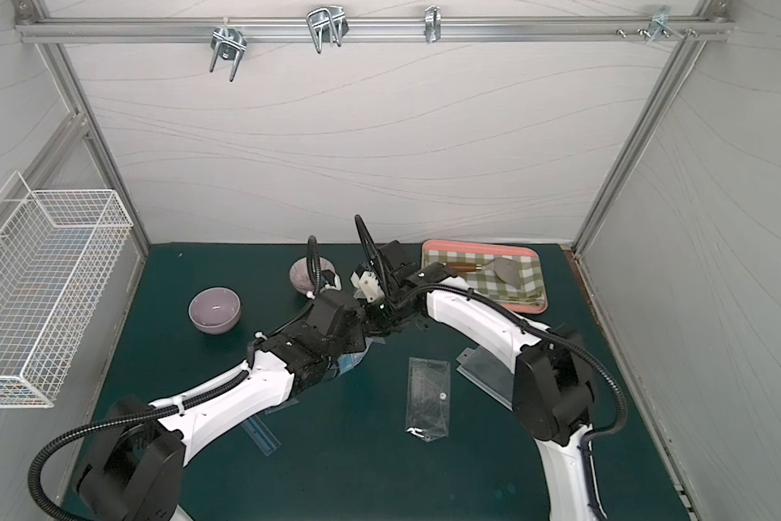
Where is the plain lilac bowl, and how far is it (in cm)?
(215, 310), 107.0 cm
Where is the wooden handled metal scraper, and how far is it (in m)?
(507, 270), 1.175 m
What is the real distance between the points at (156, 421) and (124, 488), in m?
0.069
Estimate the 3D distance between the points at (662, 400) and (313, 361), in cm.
80.8
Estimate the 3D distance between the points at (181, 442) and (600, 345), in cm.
96.9
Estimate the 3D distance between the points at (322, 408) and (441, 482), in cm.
26.9
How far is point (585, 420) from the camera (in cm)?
58.7
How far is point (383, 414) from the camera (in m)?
0.931
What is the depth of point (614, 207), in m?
1.130
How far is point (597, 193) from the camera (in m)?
1.149
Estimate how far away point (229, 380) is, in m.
0.528
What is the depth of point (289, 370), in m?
0.588
